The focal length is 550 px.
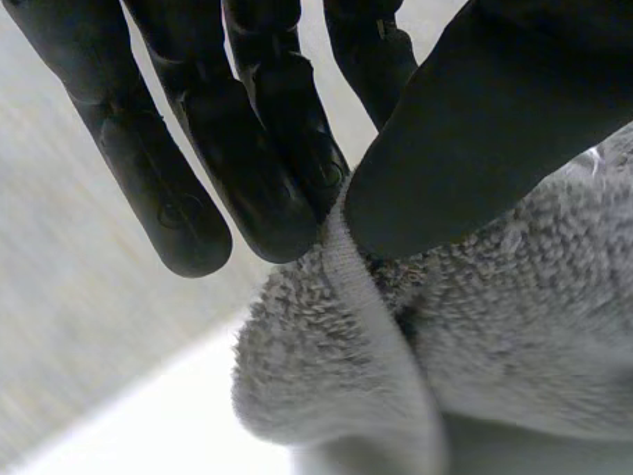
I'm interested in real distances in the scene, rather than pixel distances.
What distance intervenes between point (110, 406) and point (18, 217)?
0.22 m

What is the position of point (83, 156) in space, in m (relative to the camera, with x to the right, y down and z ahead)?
(-0.249, -0.087, 0.601)

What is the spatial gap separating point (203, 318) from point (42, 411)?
19.3 cm

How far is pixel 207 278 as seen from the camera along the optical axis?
0.65 meters

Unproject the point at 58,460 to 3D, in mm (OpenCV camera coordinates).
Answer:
(-277, 240, 581)

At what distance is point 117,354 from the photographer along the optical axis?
0.61 meters

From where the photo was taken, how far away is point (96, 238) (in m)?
0.60

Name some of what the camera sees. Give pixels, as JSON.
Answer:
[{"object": "towel", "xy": [478, 334]}]

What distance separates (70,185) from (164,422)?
0.886 ft

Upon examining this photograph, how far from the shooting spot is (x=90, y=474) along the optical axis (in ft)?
1.69

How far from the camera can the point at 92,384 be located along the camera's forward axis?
59.6cm

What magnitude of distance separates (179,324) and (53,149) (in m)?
0.23

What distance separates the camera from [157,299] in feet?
2.05

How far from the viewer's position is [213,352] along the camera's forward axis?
0.64 metres

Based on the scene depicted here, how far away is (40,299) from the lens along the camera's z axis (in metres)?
0.58
